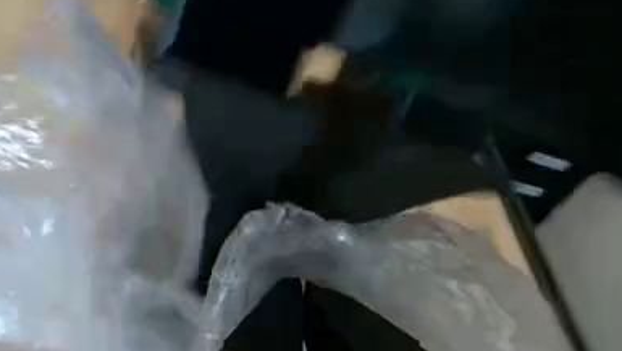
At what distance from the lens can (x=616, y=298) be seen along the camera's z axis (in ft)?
5.278

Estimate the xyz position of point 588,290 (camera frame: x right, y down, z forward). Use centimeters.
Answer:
(80.2, 33.6, 158.7)

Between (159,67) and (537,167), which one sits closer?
(159,67)

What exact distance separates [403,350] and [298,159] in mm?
52

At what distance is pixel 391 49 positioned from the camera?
71 millimetres

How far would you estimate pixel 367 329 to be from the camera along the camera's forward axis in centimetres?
8.0

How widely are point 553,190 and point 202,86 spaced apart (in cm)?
63.5

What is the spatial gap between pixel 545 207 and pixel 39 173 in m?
0.600

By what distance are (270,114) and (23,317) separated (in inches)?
6.18

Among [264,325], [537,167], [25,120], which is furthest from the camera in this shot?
[537,167]

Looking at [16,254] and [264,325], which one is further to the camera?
[16,254]

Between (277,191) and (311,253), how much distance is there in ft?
0.054

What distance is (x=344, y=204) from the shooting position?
122mm

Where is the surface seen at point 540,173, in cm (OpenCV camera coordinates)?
(26.2, -0.1, 63.5)

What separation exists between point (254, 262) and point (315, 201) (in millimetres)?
20

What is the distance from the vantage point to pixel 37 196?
234mm

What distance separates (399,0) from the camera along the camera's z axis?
6.9cm

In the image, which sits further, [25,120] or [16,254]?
[25,120]

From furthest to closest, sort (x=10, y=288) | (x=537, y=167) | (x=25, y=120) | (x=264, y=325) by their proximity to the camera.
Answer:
(x=537, y=167)
(x=25, y=120)
(x=10, y=288)
(x=264, y=325)

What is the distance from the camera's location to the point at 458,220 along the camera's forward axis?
0.375 meters

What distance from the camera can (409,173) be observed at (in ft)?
0.406

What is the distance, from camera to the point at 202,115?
106mm

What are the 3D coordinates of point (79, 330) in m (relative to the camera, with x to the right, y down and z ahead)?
(-0.094, 0.063, 0.199)
